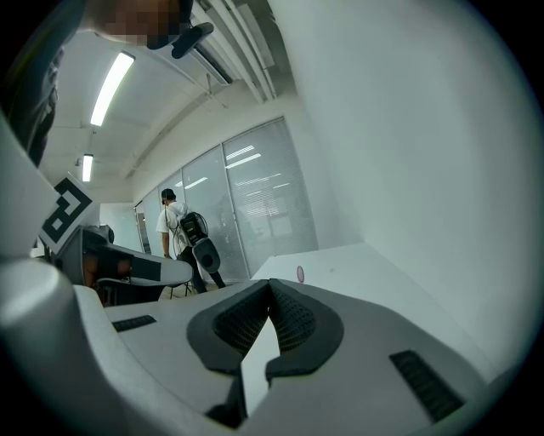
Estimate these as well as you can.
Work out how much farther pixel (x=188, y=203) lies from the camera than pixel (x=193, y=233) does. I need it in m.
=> 0.79 m
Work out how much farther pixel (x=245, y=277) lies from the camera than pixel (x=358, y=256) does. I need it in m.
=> 1.46 m
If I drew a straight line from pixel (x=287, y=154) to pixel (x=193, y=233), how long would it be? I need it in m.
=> 1.62 m
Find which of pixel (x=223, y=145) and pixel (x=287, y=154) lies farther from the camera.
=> pixel (x=223, y=145)
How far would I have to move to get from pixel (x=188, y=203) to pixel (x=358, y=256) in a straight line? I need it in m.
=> 2.69 m
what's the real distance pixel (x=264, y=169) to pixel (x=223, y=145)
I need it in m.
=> 0.91 m
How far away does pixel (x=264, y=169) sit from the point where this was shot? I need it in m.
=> 1.77 m
